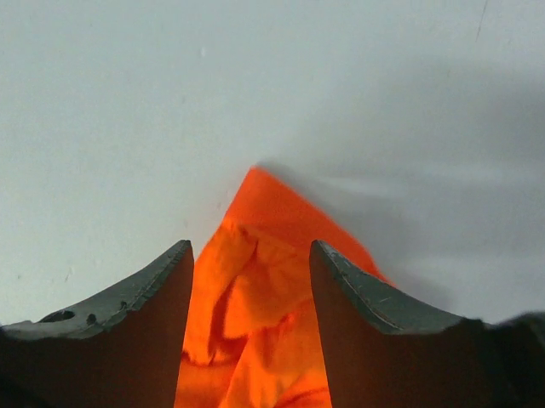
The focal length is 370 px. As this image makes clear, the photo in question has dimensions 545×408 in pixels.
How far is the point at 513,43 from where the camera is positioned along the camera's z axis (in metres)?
0.198

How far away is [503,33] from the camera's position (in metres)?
0.195

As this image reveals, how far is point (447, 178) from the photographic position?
0.212m

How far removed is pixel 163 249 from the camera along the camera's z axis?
0.619 ft

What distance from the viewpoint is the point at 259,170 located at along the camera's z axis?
182 millimetres

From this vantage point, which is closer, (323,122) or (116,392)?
(116,392)

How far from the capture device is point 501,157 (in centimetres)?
21.5

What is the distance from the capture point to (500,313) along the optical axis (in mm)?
248

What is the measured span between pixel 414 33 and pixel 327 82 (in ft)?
0.164

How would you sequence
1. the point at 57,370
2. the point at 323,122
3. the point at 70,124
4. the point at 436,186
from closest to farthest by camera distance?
the point at 57,370 < the point at 70,124 < the point at 323,122 < the point at 436,186

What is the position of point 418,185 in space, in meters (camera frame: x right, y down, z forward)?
(0.081, -0.010, 0.209)

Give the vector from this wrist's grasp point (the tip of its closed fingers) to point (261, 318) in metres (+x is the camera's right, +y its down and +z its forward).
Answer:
(0.004, 0.034, 0.016)

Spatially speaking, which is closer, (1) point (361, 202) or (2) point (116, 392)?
(2) point (116, 392)

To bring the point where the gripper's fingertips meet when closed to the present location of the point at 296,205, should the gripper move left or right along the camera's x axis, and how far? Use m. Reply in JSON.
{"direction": "right", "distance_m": 0.021}

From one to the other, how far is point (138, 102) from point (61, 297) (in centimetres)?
10.9

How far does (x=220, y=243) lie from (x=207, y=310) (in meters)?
0.031

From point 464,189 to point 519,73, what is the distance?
0.068m

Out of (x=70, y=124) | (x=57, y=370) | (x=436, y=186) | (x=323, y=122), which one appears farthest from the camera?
(x=436, y=186)

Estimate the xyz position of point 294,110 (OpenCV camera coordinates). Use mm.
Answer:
(10, -46, 183)

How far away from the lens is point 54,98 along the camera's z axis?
0.522 feet

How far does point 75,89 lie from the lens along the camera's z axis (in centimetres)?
16.0

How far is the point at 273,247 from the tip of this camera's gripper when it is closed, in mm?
25

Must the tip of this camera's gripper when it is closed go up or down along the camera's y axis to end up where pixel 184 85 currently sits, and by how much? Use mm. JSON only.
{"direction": "up", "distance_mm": 73}

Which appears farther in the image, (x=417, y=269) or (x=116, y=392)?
(x=417, y=269)

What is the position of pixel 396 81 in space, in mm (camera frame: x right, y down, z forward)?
(63, -63, 190)

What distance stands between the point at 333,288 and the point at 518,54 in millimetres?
180

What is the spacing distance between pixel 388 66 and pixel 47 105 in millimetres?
165
